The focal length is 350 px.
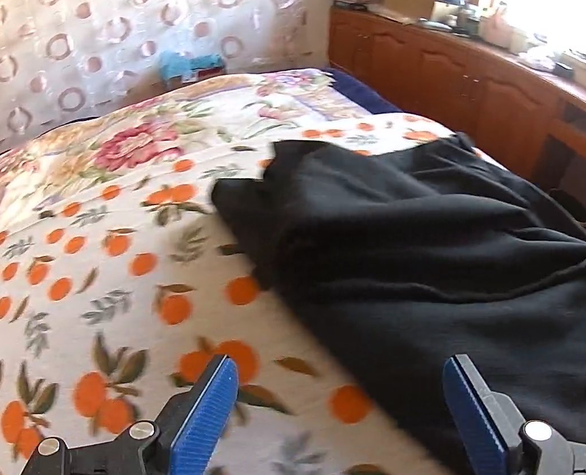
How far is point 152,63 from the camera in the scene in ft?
5.342

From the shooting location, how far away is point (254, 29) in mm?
1712

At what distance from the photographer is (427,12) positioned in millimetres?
1340

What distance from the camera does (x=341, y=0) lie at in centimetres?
174.4

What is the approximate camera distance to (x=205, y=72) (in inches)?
64.67

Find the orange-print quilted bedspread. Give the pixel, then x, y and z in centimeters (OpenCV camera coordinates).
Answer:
(121,345), at (-10.1, 5.9, 17.9)

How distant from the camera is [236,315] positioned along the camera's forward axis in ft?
0.643

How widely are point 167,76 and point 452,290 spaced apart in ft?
6.044

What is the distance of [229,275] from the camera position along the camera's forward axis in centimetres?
21.8

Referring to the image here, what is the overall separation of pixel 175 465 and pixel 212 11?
79.85 inches

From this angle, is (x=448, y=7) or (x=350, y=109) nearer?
(x=350, y=109)

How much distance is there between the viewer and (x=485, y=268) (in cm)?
18.4

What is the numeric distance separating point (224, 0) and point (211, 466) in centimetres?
202.2

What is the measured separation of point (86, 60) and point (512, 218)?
1.981 m

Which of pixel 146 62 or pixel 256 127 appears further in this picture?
pixel 146 62

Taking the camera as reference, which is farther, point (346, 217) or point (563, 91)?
point (563, 91)

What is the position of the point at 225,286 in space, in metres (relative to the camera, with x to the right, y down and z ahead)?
(-0.042, 0.029, 0.212)

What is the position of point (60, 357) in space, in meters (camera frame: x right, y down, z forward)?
(-0.145, 0.067, 0.171)
